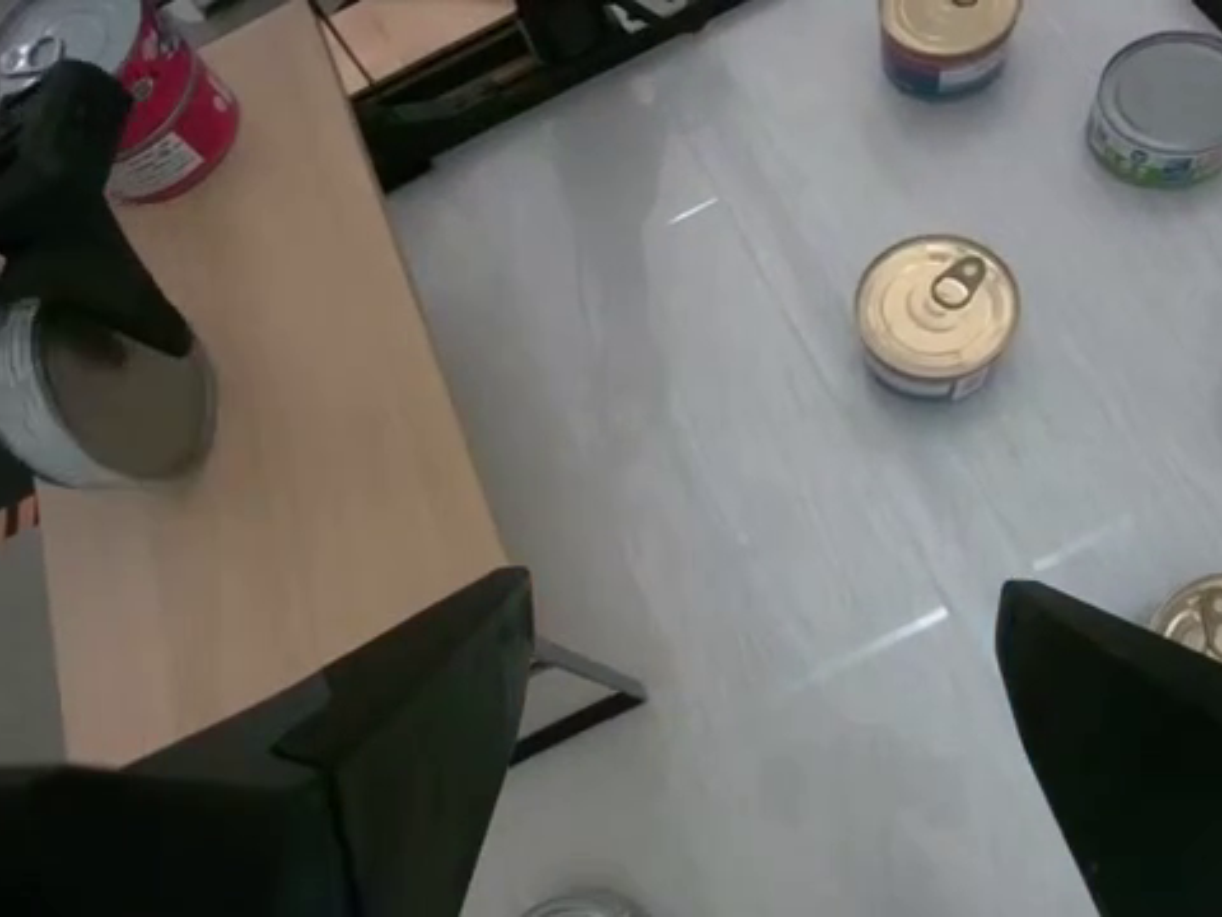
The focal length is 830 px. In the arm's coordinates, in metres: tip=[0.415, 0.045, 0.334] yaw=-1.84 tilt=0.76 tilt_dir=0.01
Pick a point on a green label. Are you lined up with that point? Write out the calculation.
Green label: at (87, 403)
Going straight down, the gripper lands at: (883, 730)
Gap right in the image ≈ -0.273 m
Gap up in the image ≈ 0.105 m
Image right, in the arm's axes = (cos(yaw), sin(yaw)) = (cos(-1.84), sin(-1.84)) = (-0.266, -0.964)
Image up, in the arm's axes = (-sin(yaw), cos(yaw)) = (0.964, -0.266)
Move = gap right × image right + gap up × image up = -0.273 × (-0.266, -0.964) + 0.105 × (0.964, -0.266) = (0.174, 0.235) m
New position = tip + move = (0.415, 0.045) + (0.174, 0.235) = (0.589, 0.280) m
Length of the move = √(0.174² + 0.235²) = 0.292 m
Lined up (within 0.02 m)? 0.292 ≥ 0.02, so no
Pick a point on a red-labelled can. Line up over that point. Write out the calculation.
Red-labelled can: at (159, 103)
Going straight down, the gripper lands at: (883, 730)
Gap right in the image ≈ -0.305 m
Gap up in the image ≈ 0.273 m
Image right, in the arm's axes = (cos(yaw), sin(yaw)) = (cos(-1.84), sin(-1.84)) = (-0.266, -0.964)
Image up, in the arm's axes = (-sin(yaw), cos(yaw)) = (0.964, -0.266)
Move = gap right × image right + gap up × image up = -0.305 × (-0.266, -0.964) + 0.273 × (0.964, -0.266) = (0.344, 0.221) m
New position = tip + move = (0.415, 0.045) + (0.344, 0.221) = (0.759, 0.266) m
Length of the move = √(0.344² + 0.221²) = 0.409 m
Lined up to begin with (within 0.02 m)? 0.409 ≥ 0.02, so no
